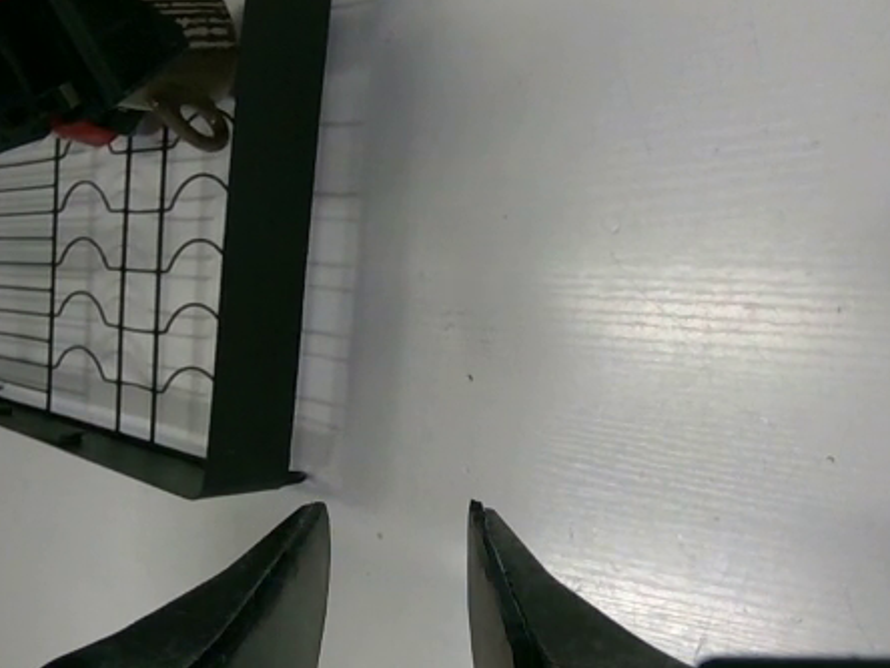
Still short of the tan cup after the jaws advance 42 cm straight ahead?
No.

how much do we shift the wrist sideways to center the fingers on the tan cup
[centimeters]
Left by 11.5 cm.

